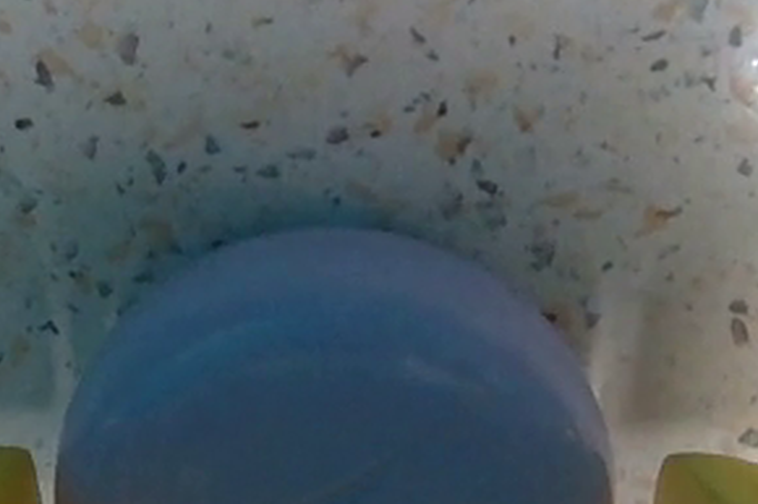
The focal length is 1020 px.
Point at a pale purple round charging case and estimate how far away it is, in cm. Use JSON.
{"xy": [335, 481], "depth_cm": 7.6}
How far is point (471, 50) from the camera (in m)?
0.09
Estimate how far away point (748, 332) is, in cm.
9.7
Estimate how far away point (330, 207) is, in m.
0.10
